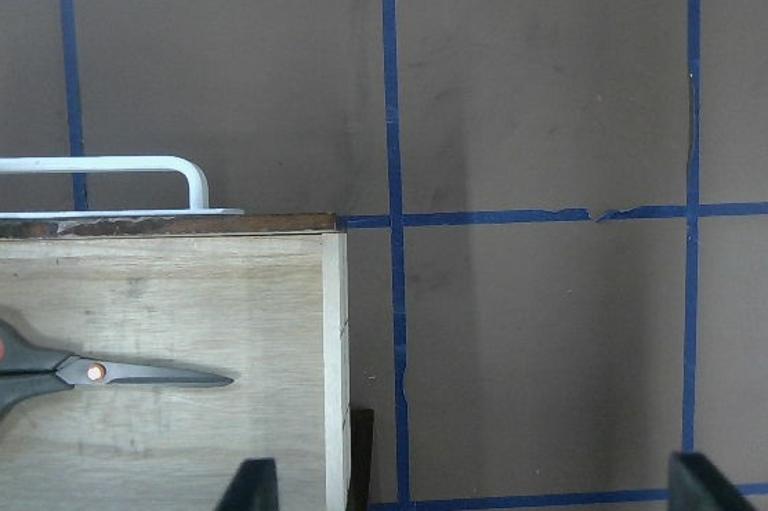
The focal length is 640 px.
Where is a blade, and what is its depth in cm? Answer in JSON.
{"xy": [80, 370], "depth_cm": 38.3}
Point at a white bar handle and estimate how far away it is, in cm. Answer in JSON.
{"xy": [25, 167], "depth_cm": 37.3}
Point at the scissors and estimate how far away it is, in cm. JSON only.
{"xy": [17, 370], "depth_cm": 38.0}
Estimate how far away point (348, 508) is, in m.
0.40
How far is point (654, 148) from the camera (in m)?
0.51
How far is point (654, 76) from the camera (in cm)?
50.6
